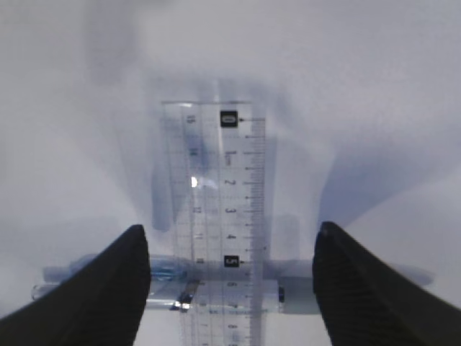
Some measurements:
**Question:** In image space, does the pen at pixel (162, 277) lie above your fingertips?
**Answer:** Nope.

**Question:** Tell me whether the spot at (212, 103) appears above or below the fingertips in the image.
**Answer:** In the image, the spot at (212, 103) is above the fingertips.

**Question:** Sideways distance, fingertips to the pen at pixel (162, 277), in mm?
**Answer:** 25 millimetres left, roughly.

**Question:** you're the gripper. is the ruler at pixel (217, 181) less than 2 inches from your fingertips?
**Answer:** Yep

